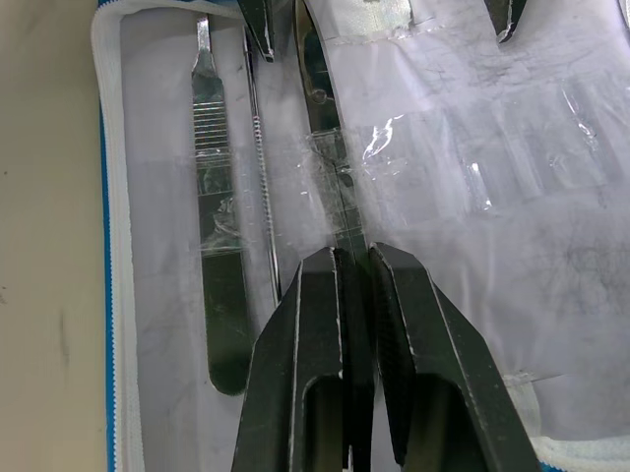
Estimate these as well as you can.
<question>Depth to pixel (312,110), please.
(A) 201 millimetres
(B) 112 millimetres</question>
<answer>B</answer>
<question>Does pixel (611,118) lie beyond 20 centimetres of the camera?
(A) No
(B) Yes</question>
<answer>A</answer>
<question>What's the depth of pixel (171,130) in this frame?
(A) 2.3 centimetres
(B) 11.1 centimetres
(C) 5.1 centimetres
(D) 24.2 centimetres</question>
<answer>B</answer>
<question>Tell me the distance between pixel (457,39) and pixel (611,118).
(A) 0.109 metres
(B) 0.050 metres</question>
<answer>B</answer>
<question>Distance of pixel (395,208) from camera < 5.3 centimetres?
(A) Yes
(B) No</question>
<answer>B</answer>
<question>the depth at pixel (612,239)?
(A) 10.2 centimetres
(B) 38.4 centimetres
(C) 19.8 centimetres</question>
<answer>A</answer>
